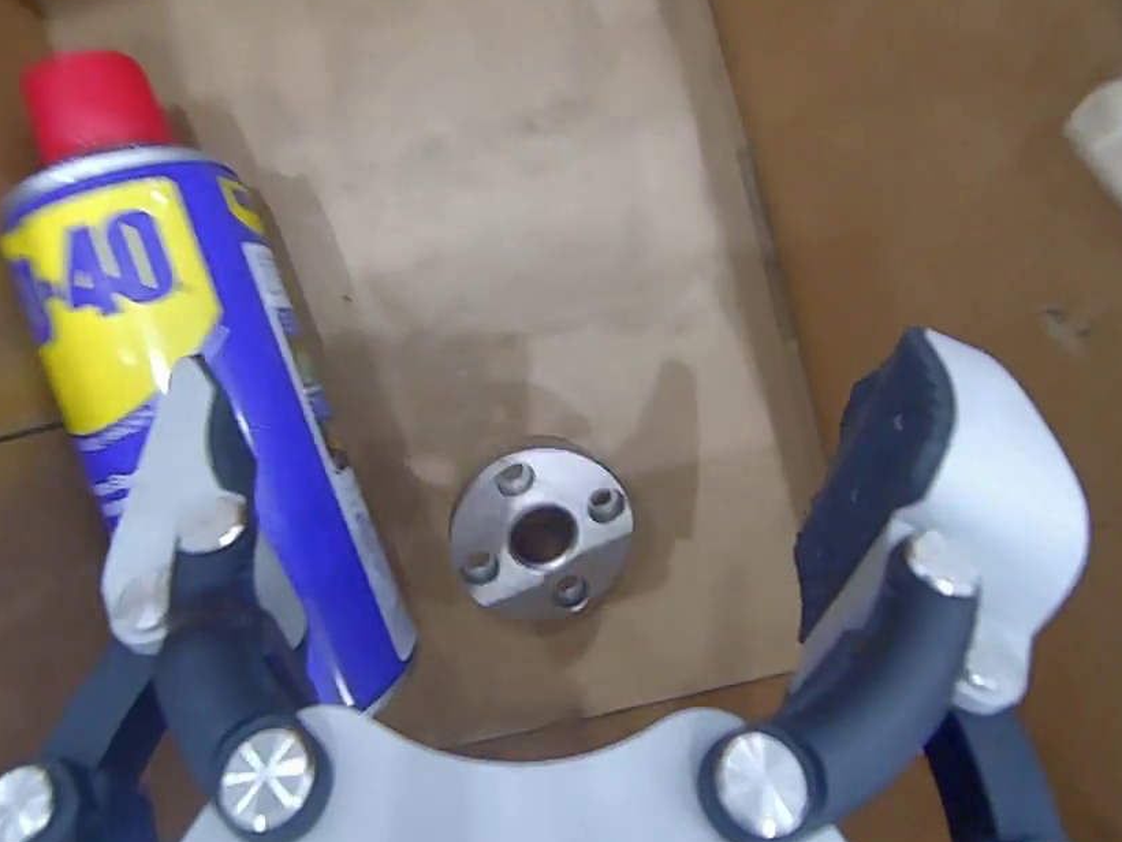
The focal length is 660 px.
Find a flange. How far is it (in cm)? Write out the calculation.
Position in the image: (540, 535)
Opposite edges: (450, 531), (633, 531)
Size in the image = 633 − 450 = 183 px
Real size ≈ 6.0 cm
Distance from the camera = focal length × real size / size in the image = 660 × 6.0 / 183 = 21.6 cm
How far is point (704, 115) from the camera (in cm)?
20.7
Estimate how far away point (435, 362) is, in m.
0.214
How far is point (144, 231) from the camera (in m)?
0.155
